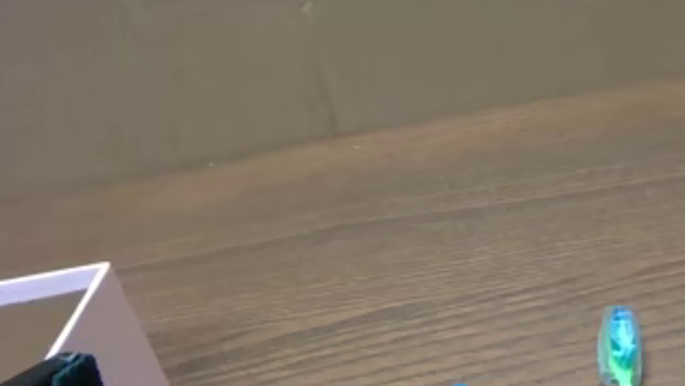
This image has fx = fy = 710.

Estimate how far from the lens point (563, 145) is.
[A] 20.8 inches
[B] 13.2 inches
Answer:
A
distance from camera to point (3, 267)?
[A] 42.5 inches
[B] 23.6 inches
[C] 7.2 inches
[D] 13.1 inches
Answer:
B
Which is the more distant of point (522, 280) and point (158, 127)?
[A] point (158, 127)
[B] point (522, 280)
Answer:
A
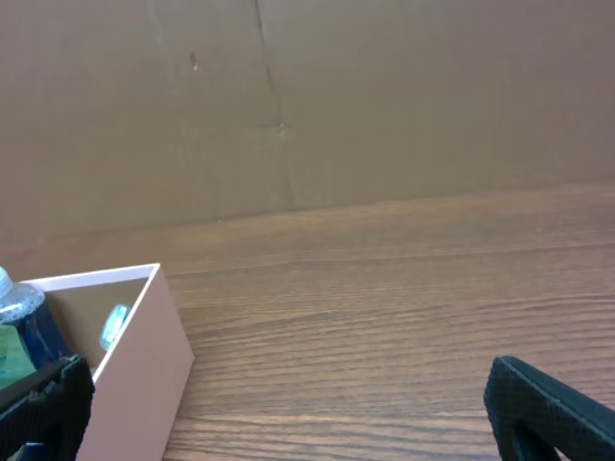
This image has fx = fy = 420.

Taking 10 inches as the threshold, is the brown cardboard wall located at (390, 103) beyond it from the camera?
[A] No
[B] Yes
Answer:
B
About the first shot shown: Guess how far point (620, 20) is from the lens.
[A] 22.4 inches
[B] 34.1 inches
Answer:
A
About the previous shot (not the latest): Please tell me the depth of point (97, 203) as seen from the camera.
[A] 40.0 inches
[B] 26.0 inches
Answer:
B
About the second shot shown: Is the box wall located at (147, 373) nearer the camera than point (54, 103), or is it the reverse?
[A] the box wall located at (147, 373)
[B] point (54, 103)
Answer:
A
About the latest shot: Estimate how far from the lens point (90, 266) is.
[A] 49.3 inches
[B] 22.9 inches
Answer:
B
